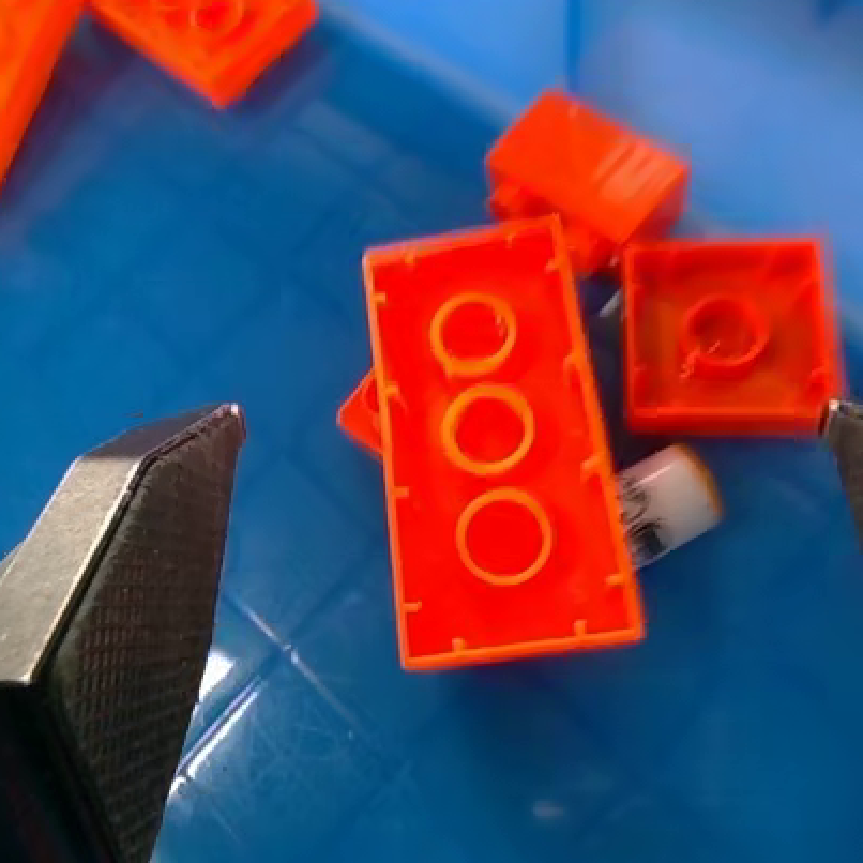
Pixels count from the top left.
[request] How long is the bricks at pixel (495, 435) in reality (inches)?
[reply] about 2.5 in
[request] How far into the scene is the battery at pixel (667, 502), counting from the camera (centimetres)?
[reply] about 13.3 cm
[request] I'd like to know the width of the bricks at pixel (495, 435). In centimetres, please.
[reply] about 3.3 cm
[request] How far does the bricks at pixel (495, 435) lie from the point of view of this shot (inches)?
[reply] about 5.1 in
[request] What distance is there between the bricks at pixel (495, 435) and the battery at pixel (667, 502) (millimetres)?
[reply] about 30 mm
